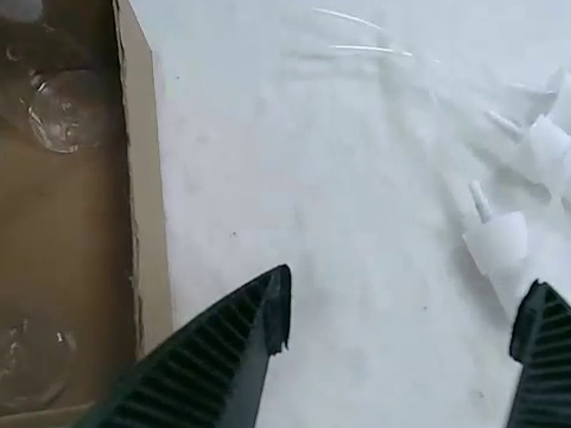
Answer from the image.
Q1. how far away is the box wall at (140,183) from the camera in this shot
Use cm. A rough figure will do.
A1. 19 cm.

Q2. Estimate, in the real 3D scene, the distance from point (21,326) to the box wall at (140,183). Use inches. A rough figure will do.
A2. 3 in.

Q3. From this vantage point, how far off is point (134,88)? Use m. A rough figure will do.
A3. 0.21 m.

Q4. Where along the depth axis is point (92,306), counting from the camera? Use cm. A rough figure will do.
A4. 22 cm.

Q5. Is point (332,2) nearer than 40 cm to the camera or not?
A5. Yes.

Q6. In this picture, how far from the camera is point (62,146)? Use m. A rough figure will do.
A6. 0.24 m.

